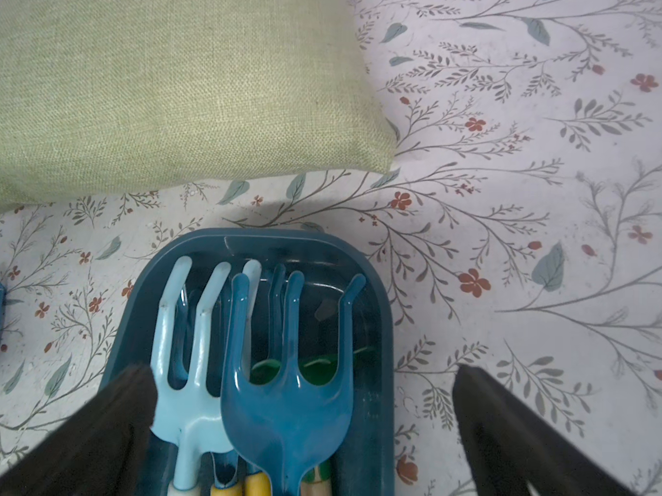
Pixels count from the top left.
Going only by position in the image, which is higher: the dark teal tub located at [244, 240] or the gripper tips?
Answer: The dark teal tub located at [244, 240]
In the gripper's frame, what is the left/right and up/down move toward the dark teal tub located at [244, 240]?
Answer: Left: 40 millimeters / down: 28 millimeters
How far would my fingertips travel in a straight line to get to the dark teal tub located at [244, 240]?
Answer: Around 127 millimeters
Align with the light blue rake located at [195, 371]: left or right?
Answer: Left
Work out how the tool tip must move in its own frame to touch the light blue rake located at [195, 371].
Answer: Left: 65 millimeters / down: 80 millimeters / forward: 66 millimeters
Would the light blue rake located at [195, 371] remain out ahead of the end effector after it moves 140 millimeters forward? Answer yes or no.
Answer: No
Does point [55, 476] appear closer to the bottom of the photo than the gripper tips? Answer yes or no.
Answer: Yes
